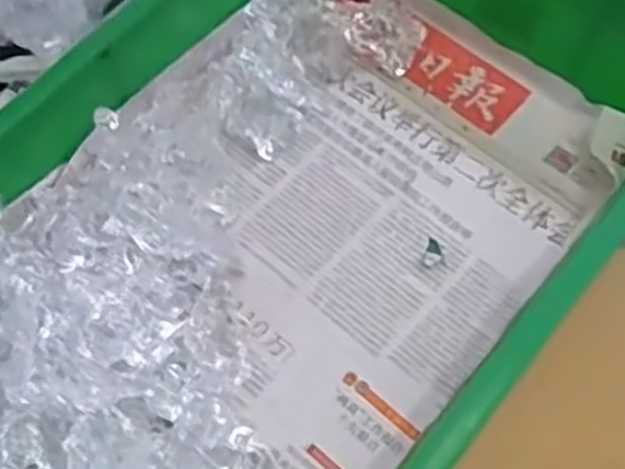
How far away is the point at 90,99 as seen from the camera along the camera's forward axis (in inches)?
17.09

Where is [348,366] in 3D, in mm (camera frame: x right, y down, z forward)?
(17, 70, 431)

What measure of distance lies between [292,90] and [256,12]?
0.05 meters

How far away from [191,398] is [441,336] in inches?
5.53

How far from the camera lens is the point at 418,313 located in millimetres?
449

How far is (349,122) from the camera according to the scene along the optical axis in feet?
1.67

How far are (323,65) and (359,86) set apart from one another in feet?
0.09

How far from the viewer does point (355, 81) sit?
51.9 cm

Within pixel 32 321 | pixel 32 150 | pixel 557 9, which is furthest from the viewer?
pixel 557 9

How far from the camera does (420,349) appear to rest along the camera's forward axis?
0.44 m

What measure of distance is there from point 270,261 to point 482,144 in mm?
149

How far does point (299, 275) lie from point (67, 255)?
0.13 meters

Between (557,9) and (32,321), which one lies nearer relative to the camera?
(32,321)

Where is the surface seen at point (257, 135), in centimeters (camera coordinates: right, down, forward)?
(-3.5, -5.8, 48.8)

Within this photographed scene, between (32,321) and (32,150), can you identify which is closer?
(32,321)

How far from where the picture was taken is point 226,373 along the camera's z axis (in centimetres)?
41.4

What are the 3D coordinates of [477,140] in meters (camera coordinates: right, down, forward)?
(0.096, -0.055, 0.506)

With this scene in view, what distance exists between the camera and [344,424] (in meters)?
0.42

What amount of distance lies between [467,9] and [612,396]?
24.0 cm

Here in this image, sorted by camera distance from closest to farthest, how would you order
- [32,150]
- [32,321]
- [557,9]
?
[32,321]
[32,150]
[557,9]

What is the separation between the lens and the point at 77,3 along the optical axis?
0.50 m

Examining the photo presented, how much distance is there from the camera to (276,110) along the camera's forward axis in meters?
0.49
